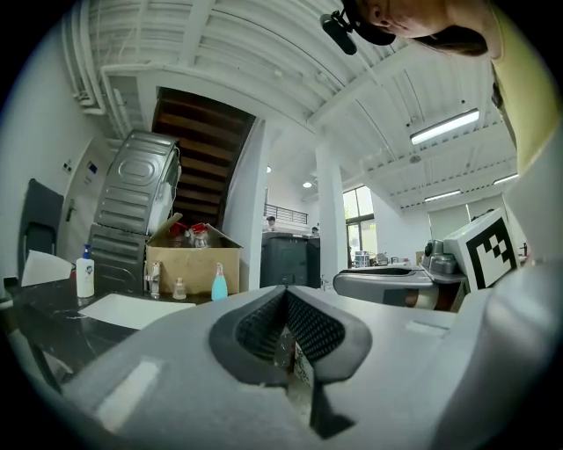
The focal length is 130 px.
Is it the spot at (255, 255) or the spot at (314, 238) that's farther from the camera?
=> spot at (314, 238)
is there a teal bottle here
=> yes
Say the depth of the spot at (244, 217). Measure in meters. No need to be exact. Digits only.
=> 1.4
